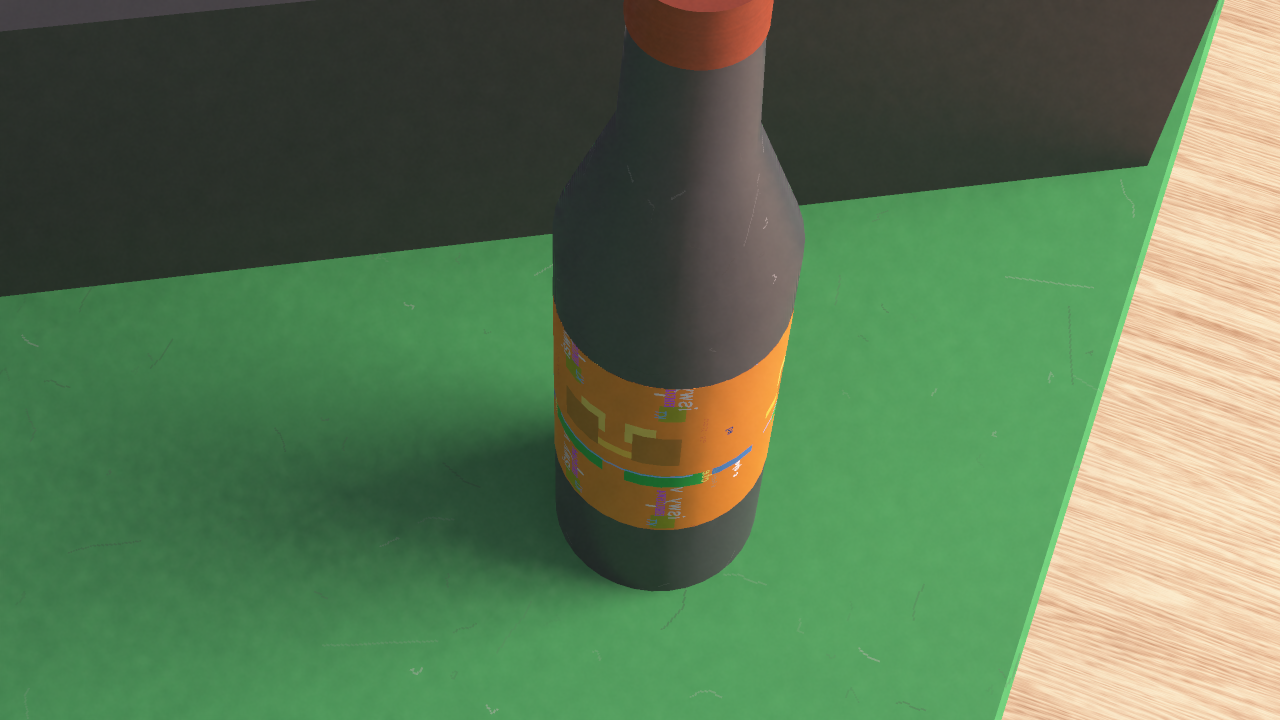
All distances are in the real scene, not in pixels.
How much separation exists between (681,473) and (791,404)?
0.340 feet

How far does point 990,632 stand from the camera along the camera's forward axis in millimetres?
548

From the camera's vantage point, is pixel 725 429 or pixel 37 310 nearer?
pixel 725 429

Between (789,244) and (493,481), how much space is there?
0.17 m

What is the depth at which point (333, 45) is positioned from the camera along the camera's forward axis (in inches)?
20.59

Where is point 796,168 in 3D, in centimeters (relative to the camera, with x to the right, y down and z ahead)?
(5.0, -6.1, 60.7)

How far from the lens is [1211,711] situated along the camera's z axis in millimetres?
1255

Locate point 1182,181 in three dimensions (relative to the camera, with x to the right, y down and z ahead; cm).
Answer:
(42.5, -14.0, 148.6)

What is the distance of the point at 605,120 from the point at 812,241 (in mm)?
88

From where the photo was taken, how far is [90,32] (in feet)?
1.65

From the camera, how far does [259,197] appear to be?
0.57 meters

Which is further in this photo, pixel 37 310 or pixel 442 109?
pixel 37 310

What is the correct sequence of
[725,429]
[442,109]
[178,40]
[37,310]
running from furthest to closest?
1. [37,310]
2. [442,109]
3. [178,40]
4. [725,429]

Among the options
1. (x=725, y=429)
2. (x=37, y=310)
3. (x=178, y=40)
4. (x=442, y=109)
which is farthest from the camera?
(x=37, y=310)

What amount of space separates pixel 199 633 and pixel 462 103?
0.17m

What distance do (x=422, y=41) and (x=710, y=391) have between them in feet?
0.47

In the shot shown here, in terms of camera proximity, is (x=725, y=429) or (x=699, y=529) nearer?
(x=725, y=429)

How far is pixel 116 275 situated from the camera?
59.7 centimetres

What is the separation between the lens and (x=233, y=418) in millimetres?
576

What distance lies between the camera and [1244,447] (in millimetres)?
1362

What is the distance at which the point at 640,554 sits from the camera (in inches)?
20.91

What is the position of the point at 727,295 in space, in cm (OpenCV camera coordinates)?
(2.0, -1.5, 42.8)

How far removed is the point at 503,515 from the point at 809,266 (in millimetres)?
132
